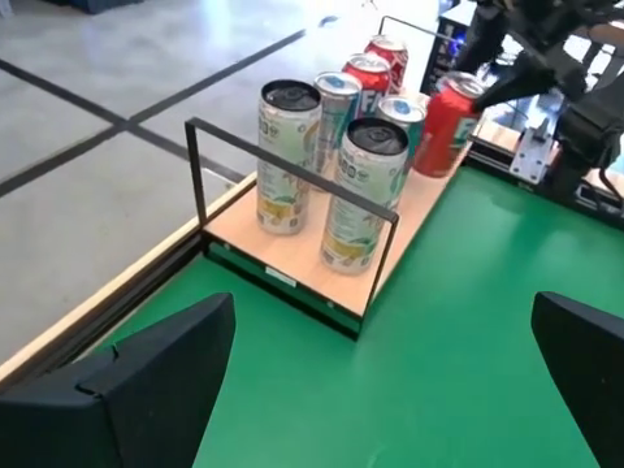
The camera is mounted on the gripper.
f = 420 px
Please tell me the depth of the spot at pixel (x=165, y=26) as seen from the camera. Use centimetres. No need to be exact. 325 centimetres
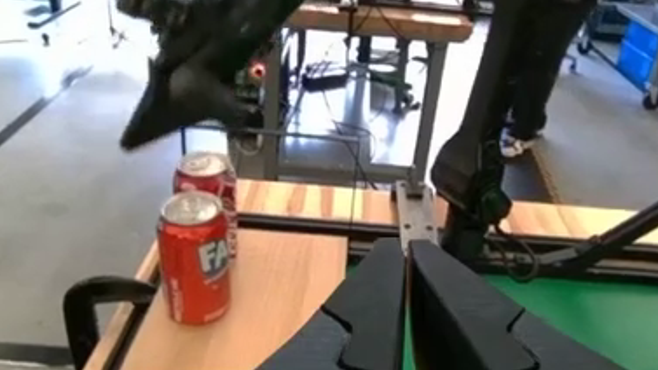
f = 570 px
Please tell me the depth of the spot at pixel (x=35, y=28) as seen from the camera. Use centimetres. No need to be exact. 400 centimetres
